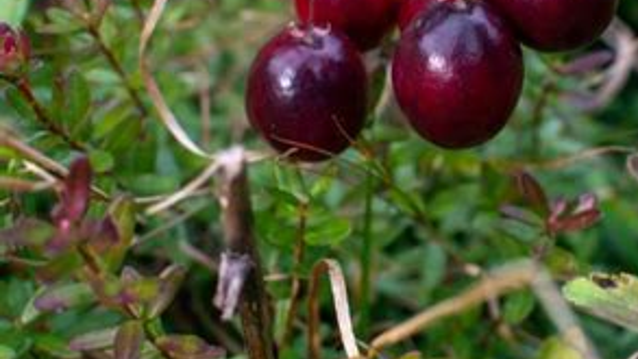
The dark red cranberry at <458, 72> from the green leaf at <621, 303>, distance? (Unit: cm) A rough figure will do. 3 cm.
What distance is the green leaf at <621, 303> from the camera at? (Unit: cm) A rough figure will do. 21 cm.
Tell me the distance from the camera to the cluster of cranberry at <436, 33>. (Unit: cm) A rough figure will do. 20 cm.
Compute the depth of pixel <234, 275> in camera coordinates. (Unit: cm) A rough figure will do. 19 cm.
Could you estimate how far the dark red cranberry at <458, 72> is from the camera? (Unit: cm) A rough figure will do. 20 cm.
